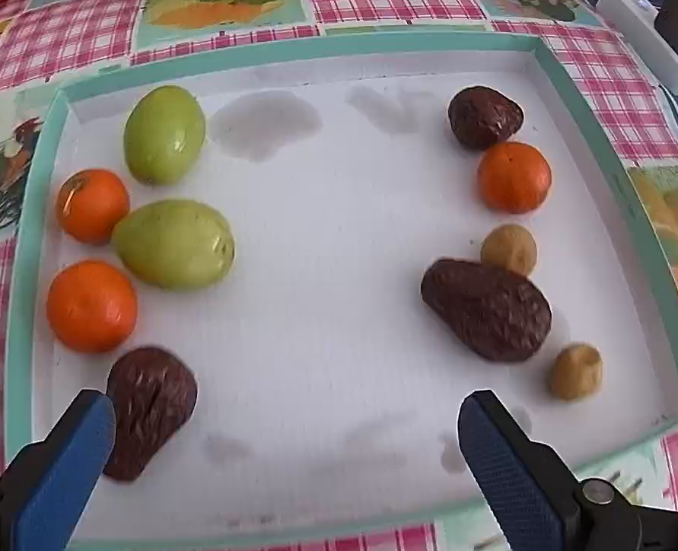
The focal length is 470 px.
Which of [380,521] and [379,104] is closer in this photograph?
[380,521]

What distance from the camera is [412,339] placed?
19.3 cm

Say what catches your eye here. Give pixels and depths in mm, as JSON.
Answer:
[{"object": "wrinkled brown fruit", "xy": [149, 407], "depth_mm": 148}]

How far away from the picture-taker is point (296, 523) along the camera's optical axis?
160mm

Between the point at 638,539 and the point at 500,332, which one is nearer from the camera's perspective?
the point at 638,539

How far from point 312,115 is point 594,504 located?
0.222 m

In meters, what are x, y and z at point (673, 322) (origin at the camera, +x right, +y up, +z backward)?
(0.161, -0.023, -0.182)

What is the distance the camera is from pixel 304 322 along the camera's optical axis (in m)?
0.193

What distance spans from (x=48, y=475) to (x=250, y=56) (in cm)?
22.6

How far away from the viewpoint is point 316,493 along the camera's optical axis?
16.6 cm

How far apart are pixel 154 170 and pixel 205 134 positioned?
0.154 feet

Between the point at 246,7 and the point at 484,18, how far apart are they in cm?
16.7

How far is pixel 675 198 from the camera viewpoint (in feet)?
0.793

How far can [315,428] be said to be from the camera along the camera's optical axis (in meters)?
0.176

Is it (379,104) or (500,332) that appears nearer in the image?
(500,332)

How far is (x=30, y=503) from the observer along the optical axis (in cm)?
6.0

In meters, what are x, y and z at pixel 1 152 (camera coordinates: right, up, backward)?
(-0.208, 0.077, -0.228)

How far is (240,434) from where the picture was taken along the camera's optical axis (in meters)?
0.173
